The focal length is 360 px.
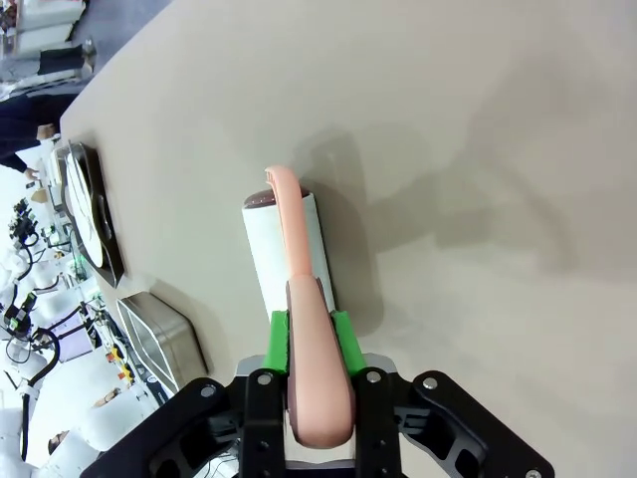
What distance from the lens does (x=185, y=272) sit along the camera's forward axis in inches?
16.16

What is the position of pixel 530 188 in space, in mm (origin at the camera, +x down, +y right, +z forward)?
(-25, 94, 141)

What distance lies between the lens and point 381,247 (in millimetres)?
208

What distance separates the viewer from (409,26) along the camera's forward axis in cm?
15.0

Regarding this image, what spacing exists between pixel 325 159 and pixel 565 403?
0.203 meters

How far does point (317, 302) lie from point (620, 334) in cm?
14.7

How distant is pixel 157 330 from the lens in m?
0.423

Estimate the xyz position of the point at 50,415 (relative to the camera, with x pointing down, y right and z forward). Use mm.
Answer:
(1611, -2548, 2424)

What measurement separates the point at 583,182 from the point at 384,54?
0.114 meters

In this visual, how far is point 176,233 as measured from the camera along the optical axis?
1.292ft

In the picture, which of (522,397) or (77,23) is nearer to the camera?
(522,397)

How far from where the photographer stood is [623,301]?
0.400ft

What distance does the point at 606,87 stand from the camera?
0.333 ft

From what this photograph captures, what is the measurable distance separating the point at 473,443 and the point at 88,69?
4024 mm

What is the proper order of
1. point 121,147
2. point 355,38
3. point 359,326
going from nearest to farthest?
point 355,38 < point 359,326 < point 121,147

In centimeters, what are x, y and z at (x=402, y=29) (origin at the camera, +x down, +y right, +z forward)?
(-10.6, 4.0, 15.2)

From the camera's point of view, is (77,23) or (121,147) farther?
(77,23)

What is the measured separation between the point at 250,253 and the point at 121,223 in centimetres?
36.4

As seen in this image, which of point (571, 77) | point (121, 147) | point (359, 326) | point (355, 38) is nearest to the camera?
point (571, 77)

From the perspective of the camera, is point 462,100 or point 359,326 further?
point 359,326

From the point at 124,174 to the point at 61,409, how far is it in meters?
3.409

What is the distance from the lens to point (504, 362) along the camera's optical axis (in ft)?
0.578

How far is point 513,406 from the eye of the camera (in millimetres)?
179
